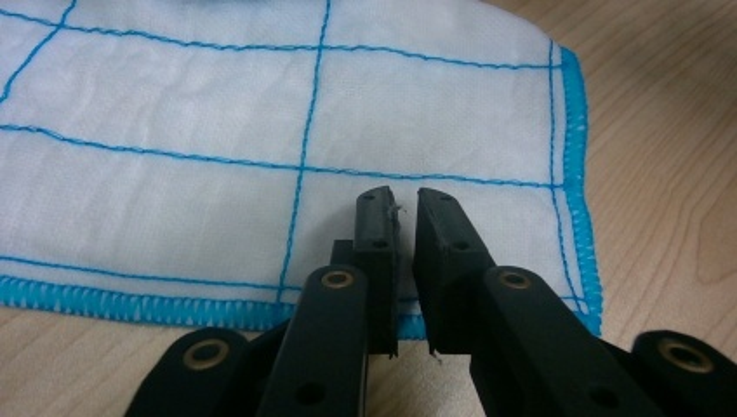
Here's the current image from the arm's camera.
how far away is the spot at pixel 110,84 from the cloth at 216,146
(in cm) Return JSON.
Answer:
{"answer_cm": 4.5}
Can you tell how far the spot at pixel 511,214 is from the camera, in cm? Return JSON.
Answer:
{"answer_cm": 12.2}
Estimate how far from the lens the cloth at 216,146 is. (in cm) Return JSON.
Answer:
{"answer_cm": 12.1}
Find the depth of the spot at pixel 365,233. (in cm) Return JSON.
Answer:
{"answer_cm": 8.1}
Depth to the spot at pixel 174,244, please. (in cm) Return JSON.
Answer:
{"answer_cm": 10.6}
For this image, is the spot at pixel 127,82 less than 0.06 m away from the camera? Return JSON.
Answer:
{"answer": false}
